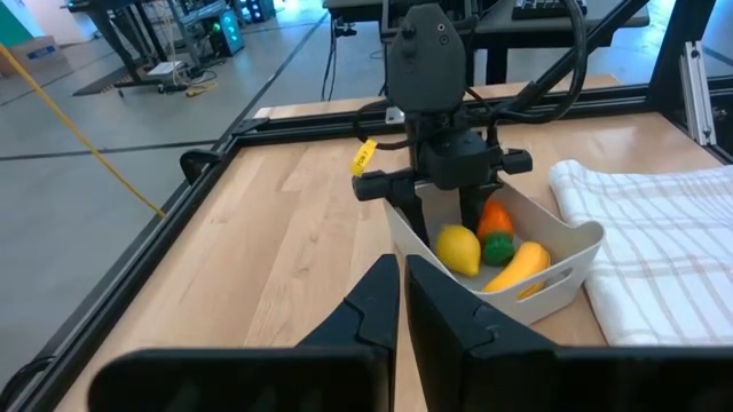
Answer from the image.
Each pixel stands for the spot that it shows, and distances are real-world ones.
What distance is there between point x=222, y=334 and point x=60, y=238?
Between point x=222, y=334 and point x=60, y=238, the distance is 235.6 centimeters.
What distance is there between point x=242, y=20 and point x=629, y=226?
Between point x=242, y=20 and point x=629, y=226, the distance is 606.6 centimeters.
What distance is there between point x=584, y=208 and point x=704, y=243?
Between point x=584, y=208 and point x=704, y=243, the distance is 10.6 centimeters.
